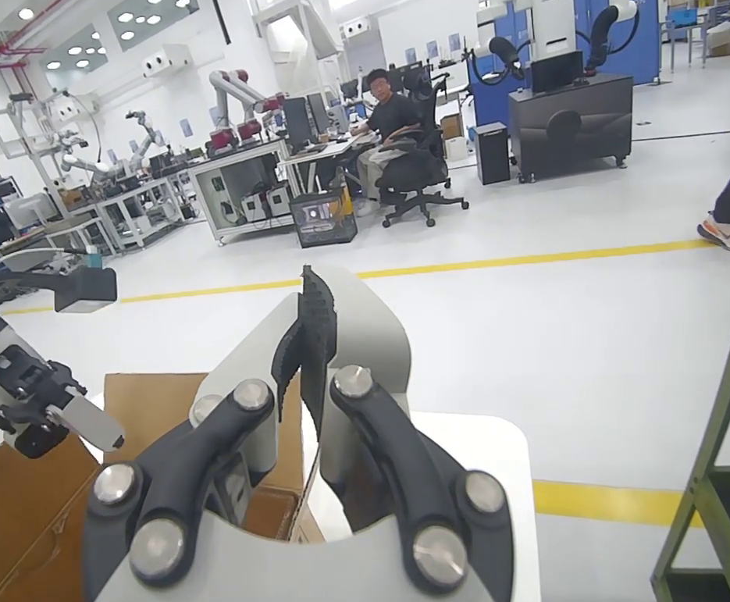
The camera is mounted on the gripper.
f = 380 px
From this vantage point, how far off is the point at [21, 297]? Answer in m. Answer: 3.893 m
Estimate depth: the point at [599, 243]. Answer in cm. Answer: 227.0 cm
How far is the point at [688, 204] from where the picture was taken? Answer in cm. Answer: 246.3 cm
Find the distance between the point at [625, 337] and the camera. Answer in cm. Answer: 159.4 cm
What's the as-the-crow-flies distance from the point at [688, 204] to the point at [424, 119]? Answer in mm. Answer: 1858 mm
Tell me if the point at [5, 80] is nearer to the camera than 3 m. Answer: no
